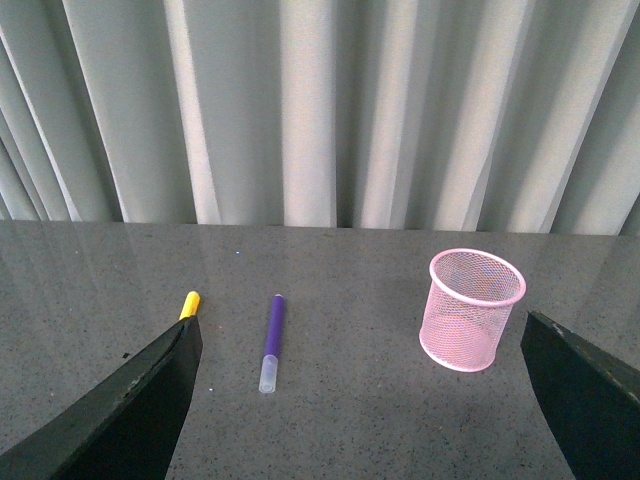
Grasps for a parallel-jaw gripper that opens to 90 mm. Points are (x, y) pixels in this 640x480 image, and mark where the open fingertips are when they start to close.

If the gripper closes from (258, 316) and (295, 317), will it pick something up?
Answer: Yes

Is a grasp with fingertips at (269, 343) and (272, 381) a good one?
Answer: No

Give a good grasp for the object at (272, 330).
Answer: [[257, 338], [290, 339]]

